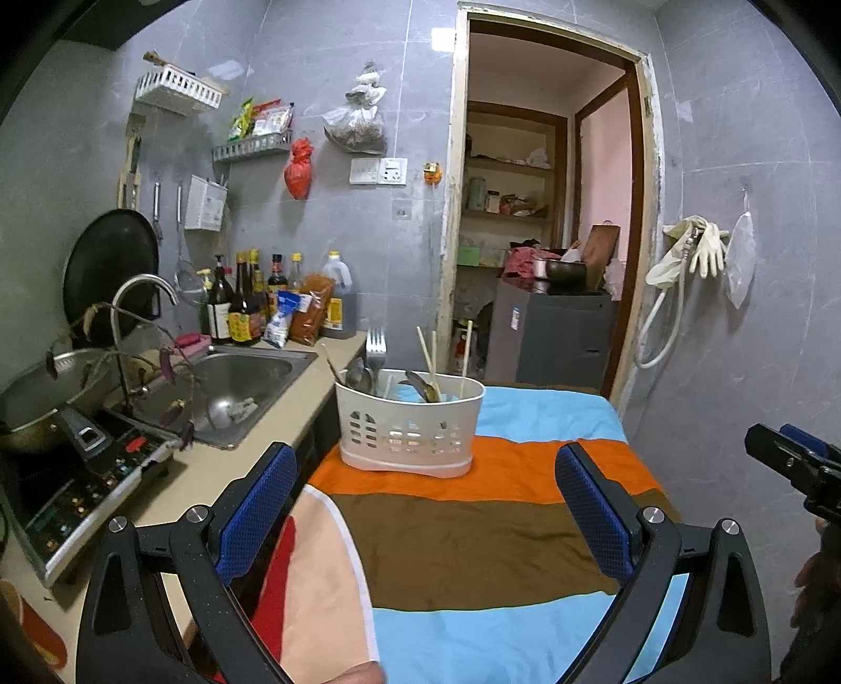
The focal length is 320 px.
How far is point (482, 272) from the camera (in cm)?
216.2
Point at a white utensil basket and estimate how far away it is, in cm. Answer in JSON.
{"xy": [410, 429], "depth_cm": 39.0}
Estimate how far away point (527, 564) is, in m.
0.28
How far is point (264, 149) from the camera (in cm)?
73.3
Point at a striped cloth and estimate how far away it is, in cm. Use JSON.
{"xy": [473, 532], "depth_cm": 32.7}
